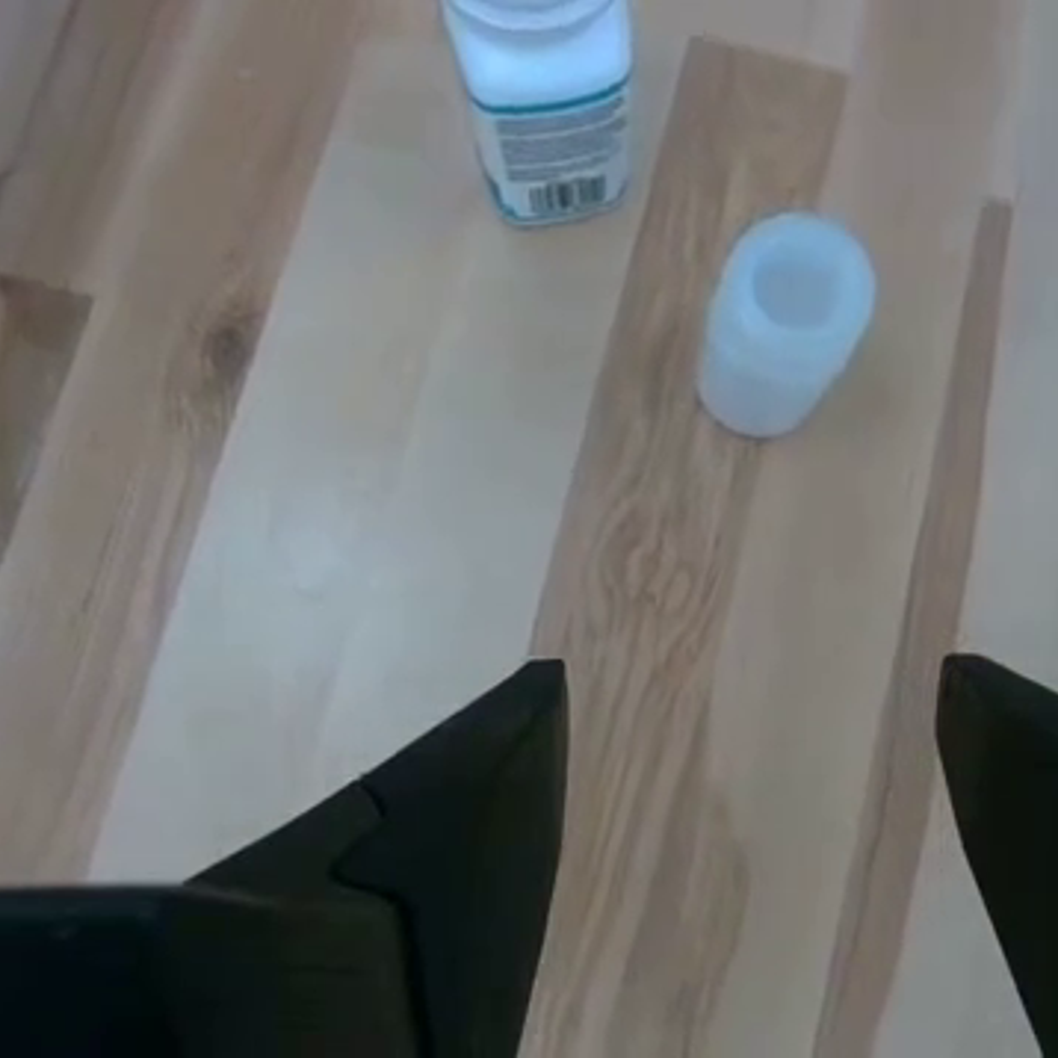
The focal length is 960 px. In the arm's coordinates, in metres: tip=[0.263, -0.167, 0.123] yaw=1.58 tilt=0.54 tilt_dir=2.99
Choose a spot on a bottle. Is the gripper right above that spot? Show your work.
Bottle: at (542, 42)
Going straight down, the gripper lands at: (657, 709)
Offset right in the image ≈ -0.029 m
Offset up in the image ≈ 0.130 m
Image right, in the arm's axes = (cos(yaw), sin(yaw)) = (cos(1.58), sin(1.58)) = (-0.009, 1.000)
Image up, in the arm's axes = (-sin(yaw), cos(yaw)) = (-1.000, -0.009)
Move = offset right · image right + offset up · image up = -0.029 · (-0.009, 1.000) + 0.130 · (-1.000, -0.009) = (-0.130, -0.030) m
Goal = tip + move = (0.263, -0.167) + (-0.130, -0.030) = (0.133, -0.197) m
Length of the move = √((-0.130)² + (-0.030)²) = 0.133 m
Lined up (within 0.02 m)? 0.133 ≥ 0.02, so no
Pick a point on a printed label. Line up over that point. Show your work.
Printed label: at (554, 146)
Going straight down, the gripper lands at: (657, 709)
Offset right in the image ≈ -0.027 m
Offset up in the image ≈ 0.127 m
Image right, in the arm's axes = (cos(yaw), sin(yaw)) = (cos(1.58), sin(1.58)) = (-0.009, 1.000)
Image up, in the arm's axes = (-sin(yaw), cos(yaw)) = (-1.000, -0.009)
Move = offset right · image right + offset up · image up = -0.027 · (-0.009, 1.000) + 0.127 · (-1.000, -0.009) = (-0.127, -0.028) m
Goal = tip + move = (0.263, -0.167) + (-0.127, -0.028) = (0.136, -0.195) m
Length of the move = √((-0.127)² + (-0.028)²) = 0.130 m
Already lined up (within 0.02 m)? 0.130 ≥ 0.02, so no
